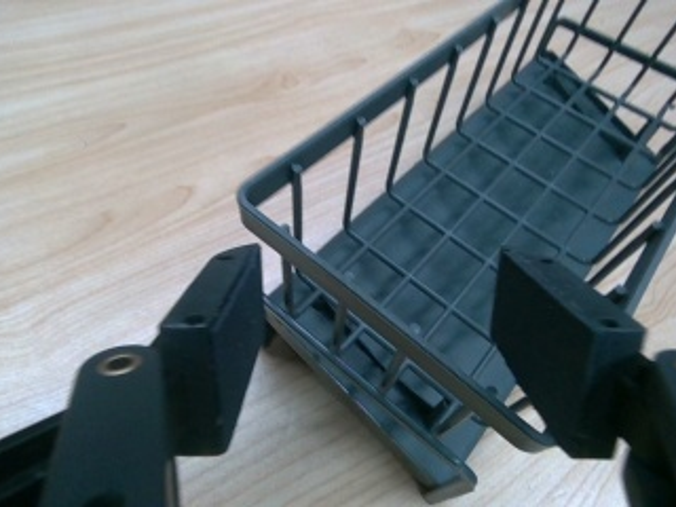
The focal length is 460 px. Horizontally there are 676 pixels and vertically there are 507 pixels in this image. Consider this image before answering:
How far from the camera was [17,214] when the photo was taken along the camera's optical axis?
22.8cm

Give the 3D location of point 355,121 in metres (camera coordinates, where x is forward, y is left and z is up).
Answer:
(0.136, -0.005, 0.039)

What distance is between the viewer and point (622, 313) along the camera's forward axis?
0.071 metres

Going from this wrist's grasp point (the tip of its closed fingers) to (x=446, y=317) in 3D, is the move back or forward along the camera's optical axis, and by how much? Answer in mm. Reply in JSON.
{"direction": "forward", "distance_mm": 55}

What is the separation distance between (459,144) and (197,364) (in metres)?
0.184

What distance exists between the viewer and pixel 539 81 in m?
0.248

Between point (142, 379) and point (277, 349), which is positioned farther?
point (277, 349)

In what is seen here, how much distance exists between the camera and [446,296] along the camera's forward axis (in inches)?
7.02

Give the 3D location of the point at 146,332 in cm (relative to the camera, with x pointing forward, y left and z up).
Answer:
(20.1, 8.4, -3.5)

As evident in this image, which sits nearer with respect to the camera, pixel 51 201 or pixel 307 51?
pixel 51 201

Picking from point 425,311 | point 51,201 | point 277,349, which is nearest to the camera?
point 425,311

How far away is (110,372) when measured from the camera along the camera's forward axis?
0.064 meters

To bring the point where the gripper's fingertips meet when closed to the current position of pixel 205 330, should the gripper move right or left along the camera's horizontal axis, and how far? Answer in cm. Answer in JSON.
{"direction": "left", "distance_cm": 2.9}

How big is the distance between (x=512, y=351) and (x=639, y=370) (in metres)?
0.026

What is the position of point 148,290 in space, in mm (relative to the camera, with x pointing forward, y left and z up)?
(212, 88, -17)

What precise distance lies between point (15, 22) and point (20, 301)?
0.224m

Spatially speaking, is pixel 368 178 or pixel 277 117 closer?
pixel 368 178

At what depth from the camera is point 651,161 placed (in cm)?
23.0

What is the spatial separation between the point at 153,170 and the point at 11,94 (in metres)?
0.111

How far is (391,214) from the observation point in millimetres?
197

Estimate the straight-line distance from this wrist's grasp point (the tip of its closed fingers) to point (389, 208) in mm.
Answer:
90

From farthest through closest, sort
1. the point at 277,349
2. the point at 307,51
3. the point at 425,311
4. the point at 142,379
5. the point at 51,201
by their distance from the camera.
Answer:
the point at 307,51 > the point at 51,201 > the point at 277,349 > the point at 425,311 > the point at 142,379

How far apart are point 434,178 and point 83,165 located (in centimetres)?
18.7

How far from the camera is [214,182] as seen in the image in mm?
249

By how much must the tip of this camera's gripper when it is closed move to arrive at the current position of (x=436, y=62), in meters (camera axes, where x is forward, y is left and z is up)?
(0.043, -0.024, 0.073)

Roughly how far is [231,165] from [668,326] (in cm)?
23.8

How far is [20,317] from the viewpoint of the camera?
199mm
